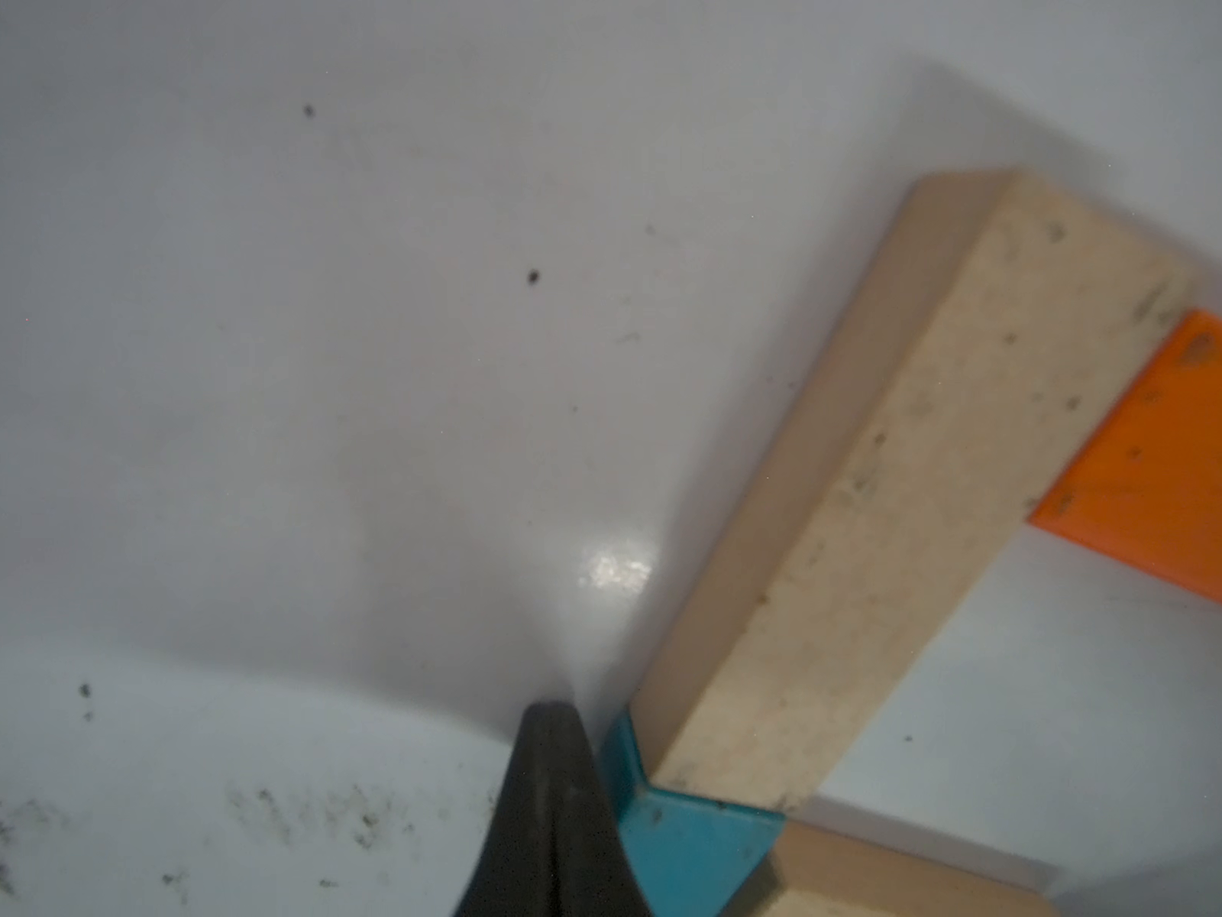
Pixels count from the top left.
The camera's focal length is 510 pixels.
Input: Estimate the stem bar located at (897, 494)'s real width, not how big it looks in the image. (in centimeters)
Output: Something like 3.2 cm.
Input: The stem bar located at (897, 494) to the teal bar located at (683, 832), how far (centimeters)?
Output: Looks like 6.2 cm.
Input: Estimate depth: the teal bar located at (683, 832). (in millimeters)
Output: Estimated at 85 mm.
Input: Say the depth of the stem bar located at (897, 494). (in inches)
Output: Somewhere near 2.5 in.
